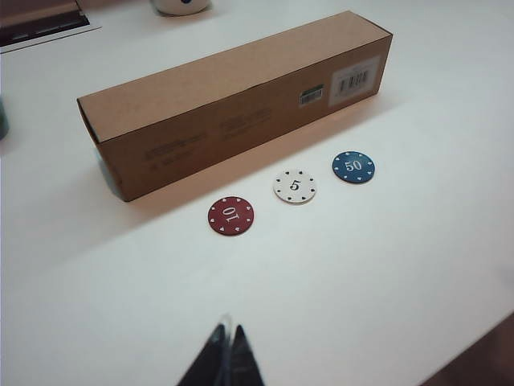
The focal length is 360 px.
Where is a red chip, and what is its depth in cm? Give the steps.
Pixel: (230, 215)
Opposite edges: (208, 216), (254, 216)
Size in pixels = 254 - 208 = 46 px
Physical size ~ 3.8 cm
Depth = focal length * physical size / size in pixels = 360 * 3.8 / 46 = 29.7 cm
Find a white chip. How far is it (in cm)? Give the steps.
Pixel: (294, 186)
Opposite edges: (273, 186), (316, 186)
Size in pixels = 316 - 273 = 43 px
Physical size ~ 3.7 cm
Depth = focal length * physical size / size in pixels = 360 * 3.7 / 43 = 31.0 cm
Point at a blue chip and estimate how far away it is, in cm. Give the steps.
Pixel: (353, 168)
Opposite edges: (332, 167), (375, 167)
Size in pixels = 375 - 332 = 43 px
Physical size ~ 3.9 cm
Depth = focal length * physical size / size in pixels = 360 * 3.9 / 43 = 32.7 cm
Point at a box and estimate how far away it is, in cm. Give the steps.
Pixel: (242, 97)
Opposite edges: (228, 49), (259, 144)
Size in pixels = sqrt((259 - 228)**2 + (144 - 49)**2) = 100 px
Physical size ~ 9.0 cm
Depth = focal length * physical size / size in pixels = 360 * 9.0 / 100 = 32.4 cm
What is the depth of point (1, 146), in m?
0.354
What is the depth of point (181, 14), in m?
0.515
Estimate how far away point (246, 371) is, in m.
0.079
